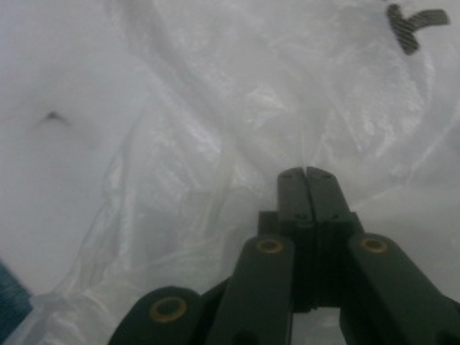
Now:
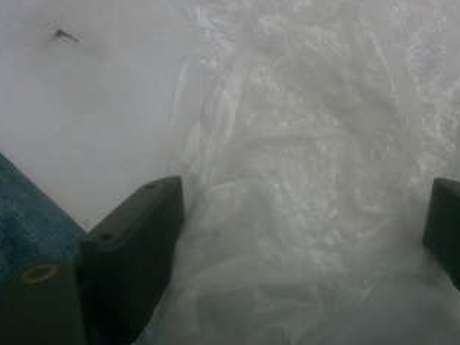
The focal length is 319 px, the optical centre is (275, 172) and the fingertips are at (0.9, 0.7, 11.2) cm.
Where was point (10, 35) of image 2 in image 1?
[2, 113]
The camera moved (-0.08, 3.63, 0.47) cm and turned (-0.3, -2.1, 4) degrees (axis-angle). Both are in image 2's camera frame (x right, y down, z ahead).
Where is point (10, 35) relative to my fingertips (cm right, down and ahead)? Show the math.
Same point in image 1: (2, 113)
Lens distortion: small
With the camera's turn undone = (2, 113) rotated by (0.3, 2.1, -4) degrees = (18, 131)
Shift in y = 131 - 35 = 96 px
Pixels from centre = 131 - 172 = -41 px
Depth = (focal length · move down - pixels from centre · move ahead) / shift = (319 · 3.63 - (-41) · 0.47) / 96 = (1157.97 - (-19.27)) / 96 = 1177.24 / 96 = 12.3 cm
Right of the camera = (x - centre x) · depth / focal length = (10 - 275) · 12.3 / 319 = -10.2 cm
Down from the camera = (y - centre y) · depth / focal length = (35 - 172) · 12.3 / 319 = -5.3 cm
Offset = (right, down, depth) - fingertips = (-10.2, -5.3, 12.3) - (0.9, 0.7, 11.2) = (-11.1, -6.0, 1.1) cm
Between the fingers? no
